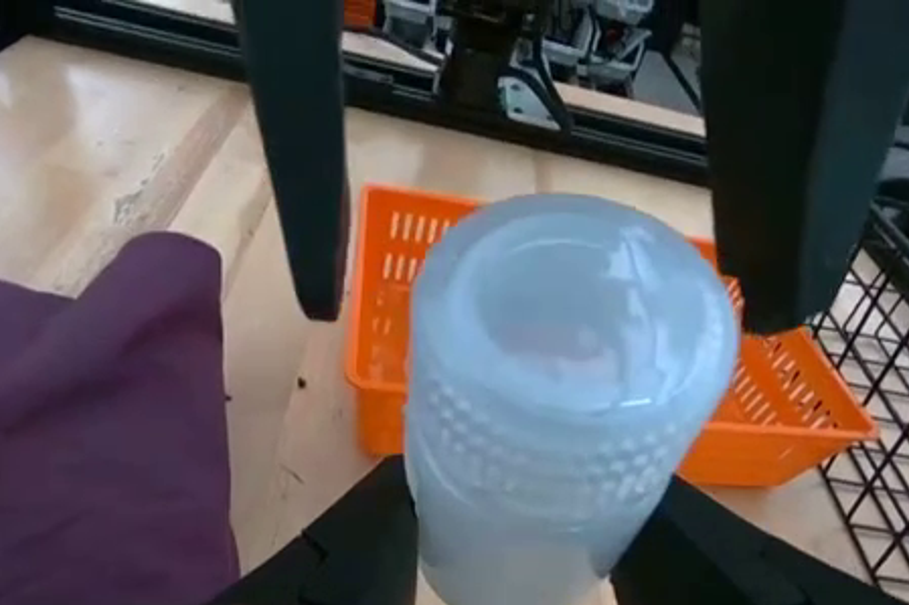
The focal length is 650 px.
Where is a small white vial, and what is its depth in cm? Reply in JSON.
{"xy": [563, 407], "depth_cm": 5.9}
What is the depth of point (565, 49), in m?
2.049
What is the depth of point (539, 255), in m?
0.066
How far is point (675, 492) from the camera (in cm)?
8.6
